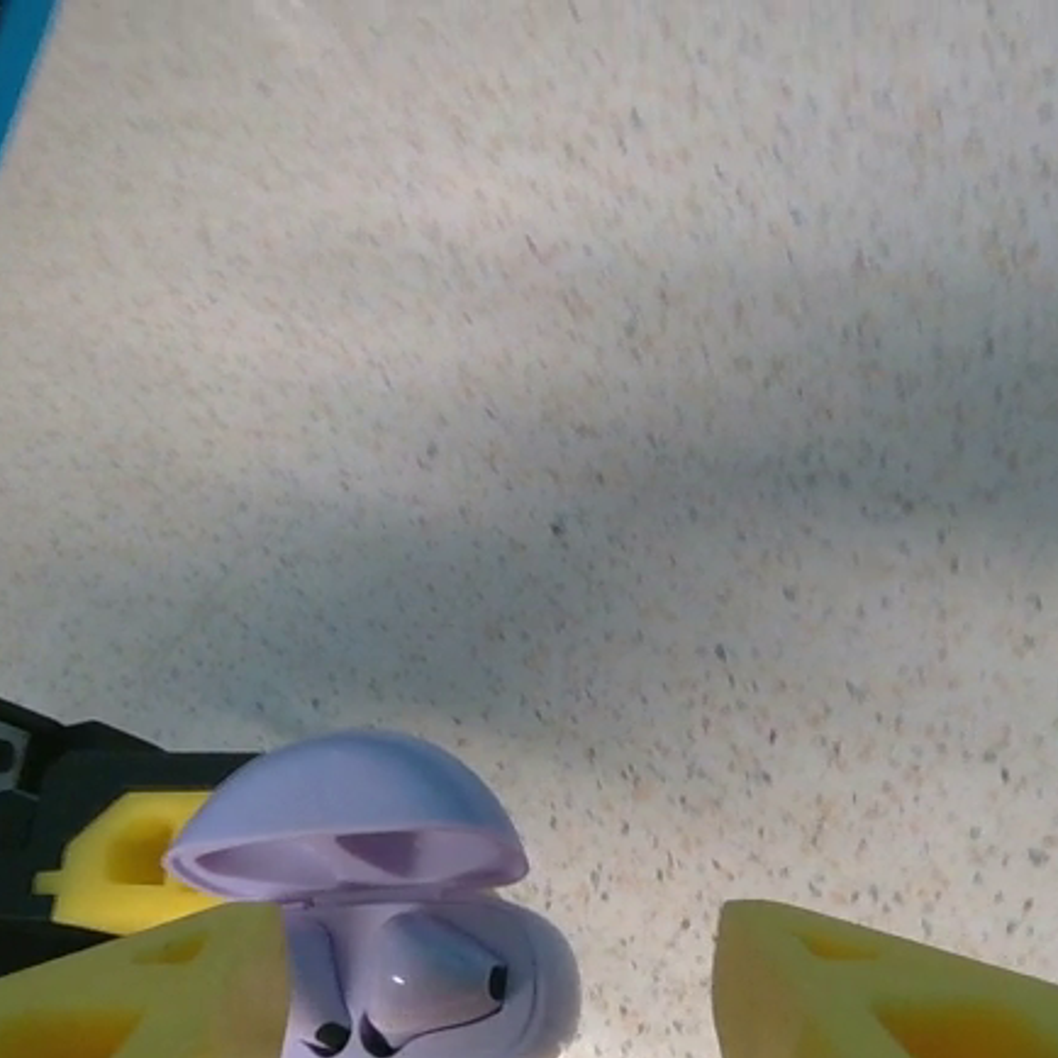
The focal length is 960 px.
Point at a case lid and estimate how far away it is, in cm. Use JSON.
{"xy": [352, 810], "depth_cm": 10.9}
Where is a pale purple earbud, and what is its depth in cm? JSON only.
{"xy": [440, 976], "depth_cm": 10.7}
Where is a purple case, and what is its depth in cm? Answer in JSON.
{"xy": [386, 847], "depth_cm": 11.7}
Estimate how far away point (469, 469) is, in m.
0.351
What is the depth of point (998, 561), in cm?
25.5
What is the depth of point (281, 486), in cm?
39.7
